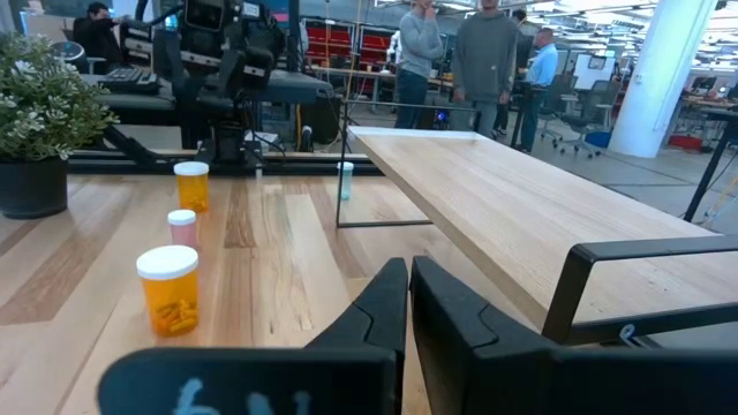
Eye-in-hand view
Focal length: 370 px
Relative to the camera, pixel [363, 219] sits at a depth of 58.8 cm.
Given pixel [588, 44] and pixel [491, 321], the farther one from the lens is pixel [588, 44].
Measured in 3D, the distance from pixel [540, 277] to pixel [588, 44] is 478.8 cm.
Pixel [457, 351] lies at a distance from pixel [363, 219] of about 52.5 cm.
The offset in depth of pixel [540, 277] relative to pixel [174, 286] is -11.8 cm.
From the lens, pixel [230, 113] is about 66.6 cm away.
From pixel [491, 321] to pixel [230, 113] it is 68.7 cm.
